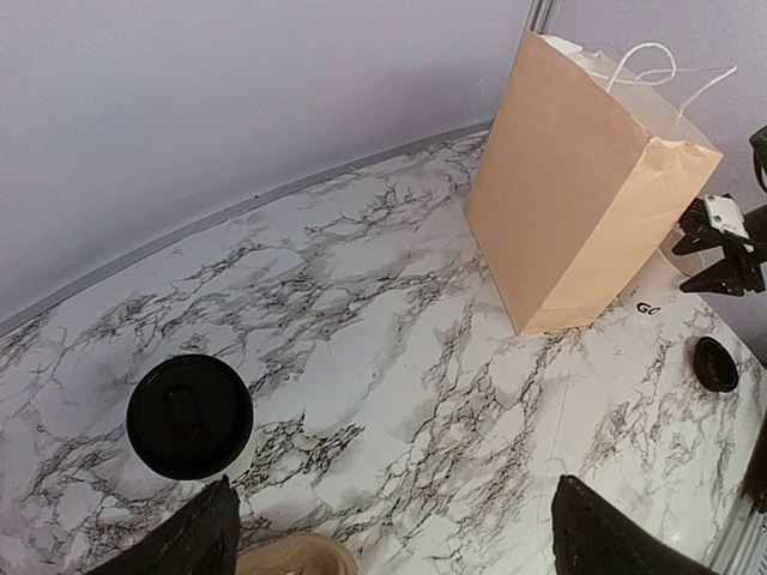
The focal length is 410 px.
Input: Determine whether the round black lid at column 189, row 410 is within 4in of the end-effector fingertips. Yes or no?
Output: no
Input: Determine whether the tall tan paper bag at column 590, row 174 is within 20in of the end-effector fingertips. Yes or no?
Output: yes
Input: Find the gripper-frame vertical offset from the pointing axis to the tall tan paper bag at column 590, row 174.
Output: up: 2.1in
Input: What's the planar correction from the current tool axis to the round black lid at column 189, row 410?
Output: left: 5.1in / down: 2.9in
